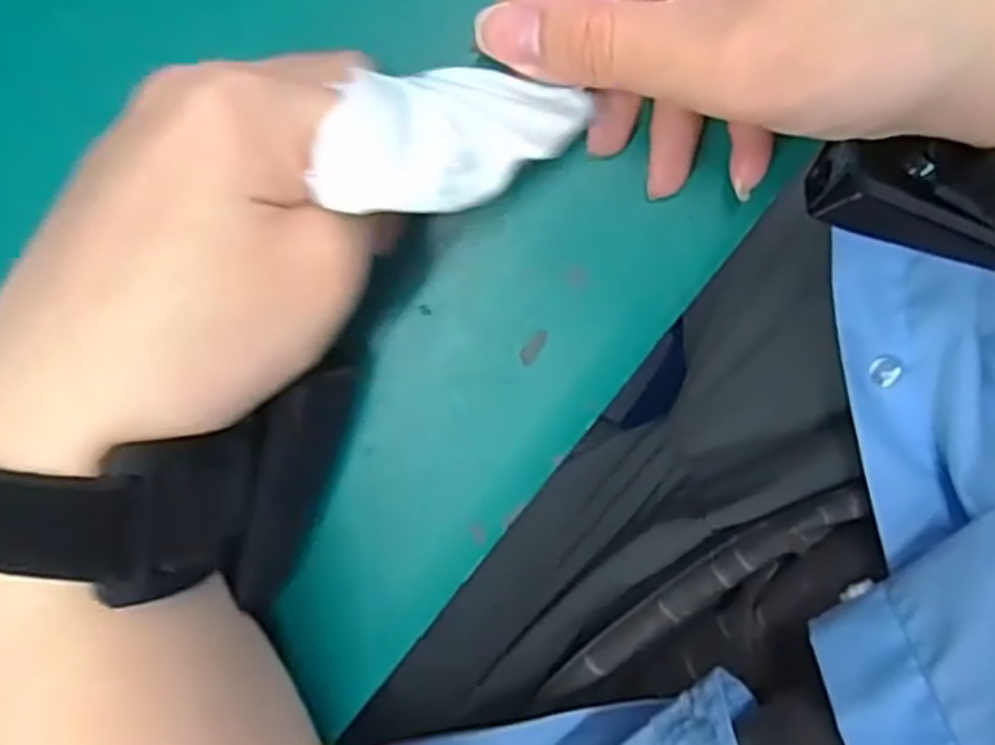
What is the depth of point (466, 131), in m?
0.202
